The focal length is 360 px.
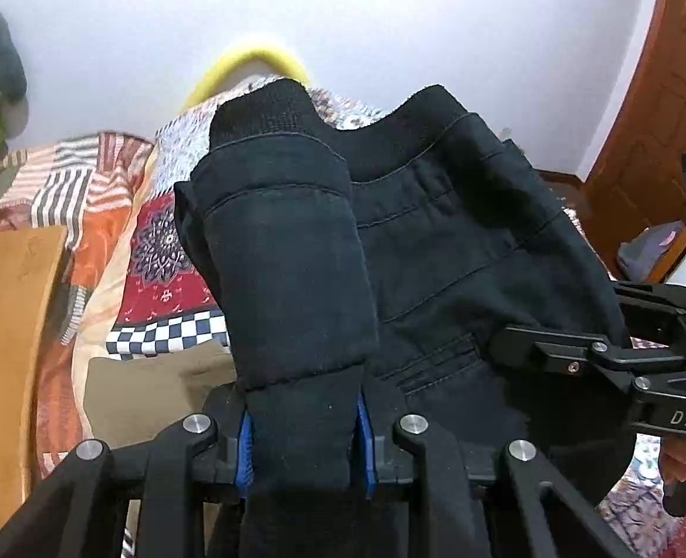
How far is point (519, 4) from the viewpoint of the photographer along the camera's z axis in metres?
1.070

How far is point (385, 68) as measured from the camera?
1.213m

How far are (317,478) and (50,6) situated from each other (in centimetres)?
139.6

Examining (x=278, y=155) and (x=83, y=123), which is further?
(x=83, y=123)

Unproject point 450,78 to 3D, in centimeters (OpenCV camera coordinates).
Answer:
(47.4, -83.4, 131.0)

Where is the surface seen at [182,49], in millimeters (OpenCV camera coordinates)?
(-517, -762, 932)

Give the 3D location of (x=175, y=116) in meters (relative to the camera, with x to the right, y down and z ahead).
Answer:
(-0.593, -0.586, 1.106)

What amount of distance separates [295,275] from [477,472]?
70 mm

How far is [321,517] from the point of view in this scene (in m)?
0.080

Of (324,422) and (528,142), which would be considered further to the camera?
(528,142)

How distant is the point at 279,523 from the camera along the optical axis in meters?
0.078

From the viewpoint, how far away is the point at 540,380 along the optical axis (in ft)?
0.453

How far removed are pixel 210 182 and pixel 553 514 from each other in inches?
5.10

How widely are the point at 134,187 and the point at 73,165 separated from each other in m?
0.156

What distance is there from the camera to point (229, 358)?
0.290 m

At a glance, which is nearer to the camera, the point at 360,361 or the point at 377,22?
the point at 360,361

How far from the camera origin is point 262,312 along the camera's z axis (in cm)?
9.4

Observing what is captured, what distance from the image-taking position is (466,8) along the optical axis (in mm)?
1066

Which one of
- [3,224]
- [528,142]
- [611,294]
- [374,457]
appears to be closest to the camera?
[374,457]

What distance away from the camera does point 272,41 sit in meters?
1.018

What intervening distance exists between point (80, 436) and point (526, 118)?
2.041 meters

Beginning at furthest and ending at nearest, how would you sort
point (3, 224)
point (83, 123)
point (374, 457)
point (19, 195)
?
point (83, 123), point (19, 195), point (3, 224), point (374, 457)

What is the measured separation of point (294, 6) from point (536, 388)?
1.263m
